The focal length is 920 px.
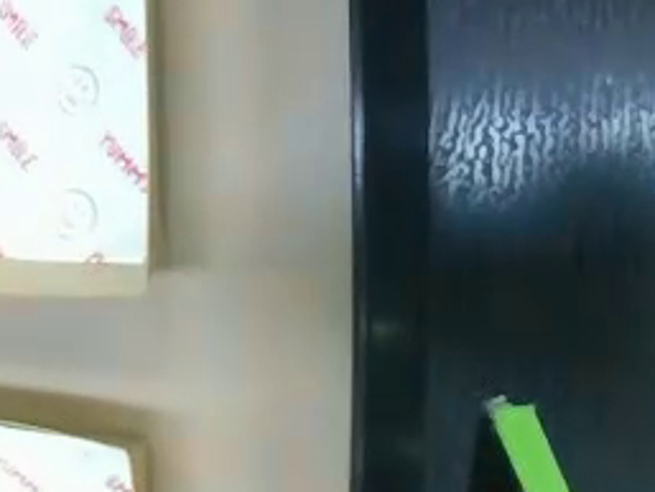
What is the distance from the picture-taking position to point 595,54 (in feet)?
0.862

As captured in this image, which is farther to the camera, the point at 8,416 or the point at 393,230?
the point at 8,416

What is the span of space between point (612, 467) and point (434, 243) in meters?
0.093

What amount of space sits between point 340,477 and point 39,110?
16.5 cm

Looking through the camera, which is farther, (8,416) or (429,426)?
(8,416)

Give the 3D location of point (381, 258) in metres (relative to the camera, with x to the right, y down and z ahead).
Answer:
(0.016, 0.004, 0.269)

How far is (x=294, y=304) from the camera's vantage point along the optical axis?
0.302 metres

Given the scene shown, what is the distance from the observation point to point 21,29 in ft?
1.008

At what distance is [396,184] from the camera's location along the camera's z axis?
27.0cm

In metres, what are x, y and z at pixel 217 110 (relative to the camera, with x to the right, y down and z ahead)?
(-0.035, -0.044, 0.296)

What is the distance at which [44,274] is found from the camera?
1.051 feet

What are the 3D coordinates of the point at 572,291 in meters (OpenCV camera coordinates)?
(0.075, 0.015, 0.276)

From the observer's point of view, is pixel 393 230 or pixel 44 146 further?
pixel 44 146

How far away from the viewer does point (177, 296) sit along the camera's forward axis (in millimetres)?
311

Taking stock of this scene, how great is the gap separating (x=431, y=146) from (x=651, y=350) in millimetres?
93

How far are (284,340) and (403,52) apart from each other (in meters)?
0.102

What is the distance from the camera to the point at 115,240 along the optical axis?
31.3 cm

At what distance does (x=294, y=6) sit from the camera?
284mm

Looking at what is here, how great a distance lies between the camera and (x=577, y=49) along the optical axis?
264mm

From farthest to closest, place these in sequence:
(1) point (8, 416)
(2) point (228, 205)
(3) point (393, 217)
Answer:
(1) point (8, 416) → (2) point (228, 205) → (3) point (393, 217)

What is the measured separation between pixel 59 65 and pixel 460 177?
0.142 meters

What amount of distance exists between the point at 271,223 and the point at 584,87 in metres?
0.108

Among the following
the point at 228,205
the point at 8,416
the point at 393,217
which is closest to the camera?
the point at 393,217
